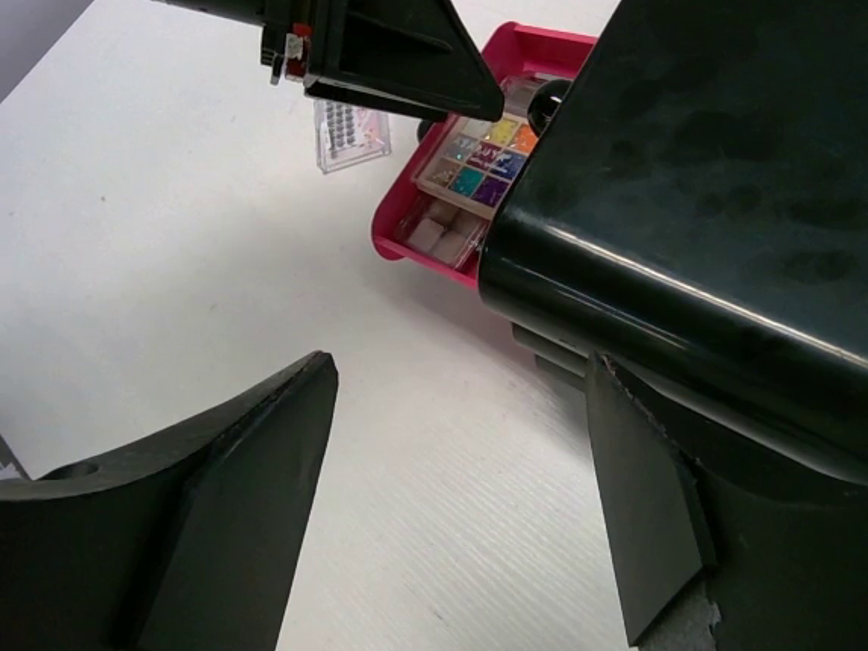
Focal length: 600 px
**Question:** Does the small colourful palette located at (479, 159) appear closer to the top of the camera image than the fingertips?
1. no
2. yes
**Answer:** 2

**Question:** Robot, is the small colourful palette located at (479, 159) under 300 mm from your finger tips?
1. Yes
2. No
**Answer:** 1

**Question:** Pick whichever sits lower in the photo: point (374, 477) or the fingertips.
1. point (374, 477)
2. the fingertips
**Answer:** 1

